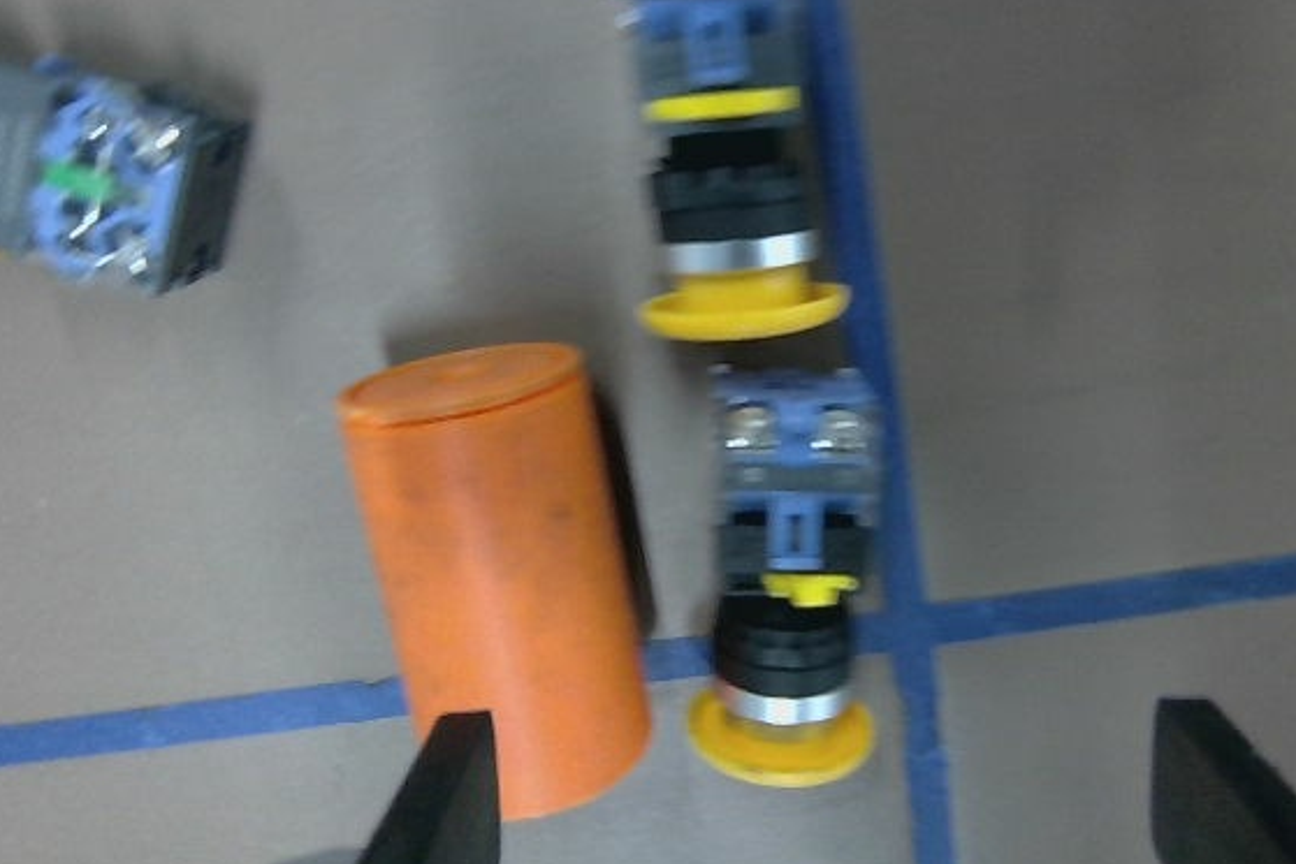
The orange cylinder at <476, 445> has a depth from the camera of 7 in.
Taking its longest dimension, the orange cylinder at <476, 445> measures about 4 in.
